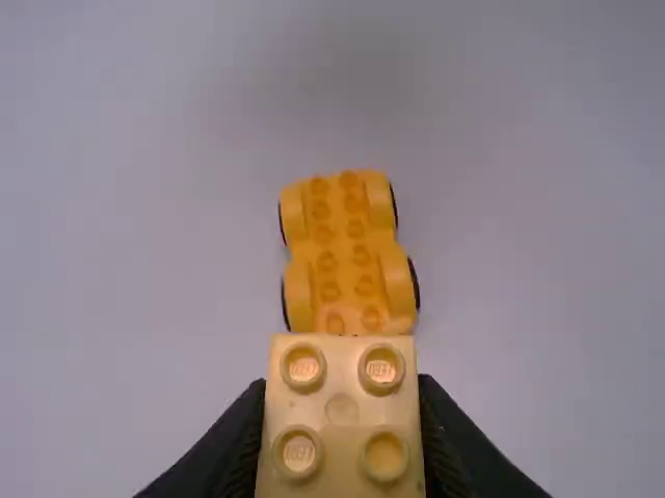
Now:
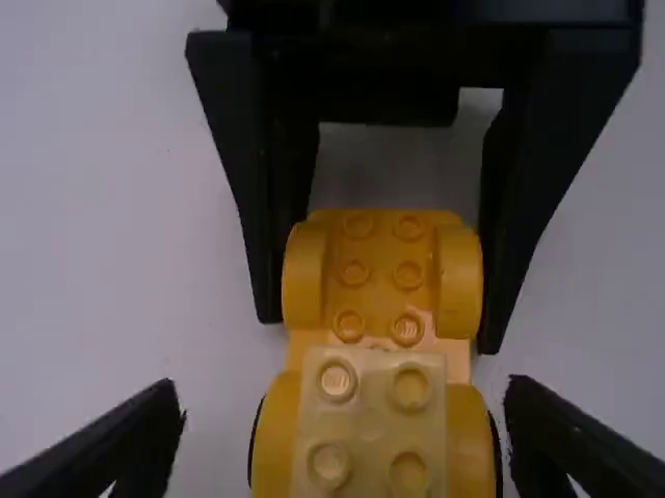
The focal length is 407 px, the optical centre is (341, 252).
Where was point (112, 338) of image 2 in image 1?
[183, 286]
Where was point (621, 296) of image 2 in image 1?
[495, 209]
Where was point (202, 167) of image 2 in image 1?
[222, 179]
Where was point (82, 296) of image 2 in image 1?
[157, 266]
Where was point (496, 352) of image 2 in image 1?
on the gripper
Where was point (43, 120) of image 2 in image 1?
[102, 167]
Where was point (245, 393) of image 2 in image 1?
[277, 299]
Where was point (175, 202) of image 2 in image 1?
[208, 202]
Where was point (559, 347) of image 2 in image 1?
[463, 241]
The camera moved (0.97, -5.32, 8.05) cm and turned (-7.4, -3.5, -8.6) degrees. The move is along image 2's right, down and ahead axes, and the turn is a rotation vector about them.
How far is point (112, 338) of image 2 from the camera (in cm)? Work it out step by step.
In image 1: (183, 286)
Lens distortion: small
Without the rotation = (183, 286) rotated by (7.4, 3.5, 8.6) degrees = (211, 212)
Disparity in y = 212 − 338 = -126 px
Pixels from centre = 212 − 252 = -40 px
Depth = (focal length × move down − pixels from centre × move ahead) ÷ disparity = (407 × (-5.32) − (-40) × 8.05) ÷ (-126) = (-2165.24 − (-322)) ÷ (-126) = -1843.24 ÷ (-126) = 14.6 cm
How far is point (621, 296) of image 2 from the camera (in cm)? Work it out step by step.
In image 1: (495, 209)
Lens distortion: small
Without the rotation = (495, 209) rotated by (7.4, 3.5, 8.6) degrees = (536, 180)
Disparity in y = 180 − 296 = -116 px
Pixels from centre = 180 − 252 = -72 px
Depth = (focal length × move down − pixels from centre × move ahead) ÷ disparity = (407 × (-5.32) − (-72) × 8.05) ÷ (-116) = (-2165.24 − (-579.6)) ÷ (-116) = -1585.64 ÷ (-116) = 13.7 cm
